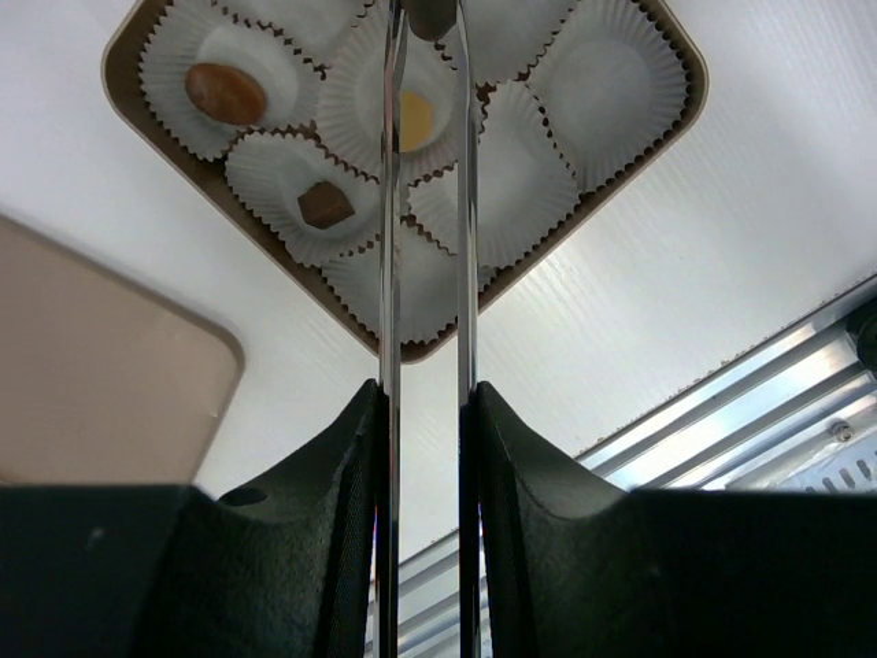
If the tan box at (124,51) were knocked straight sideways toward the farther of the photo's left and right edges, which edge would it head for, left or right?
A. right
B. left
A.
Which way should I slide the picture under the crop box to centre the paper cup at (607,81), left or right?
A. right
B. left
B.
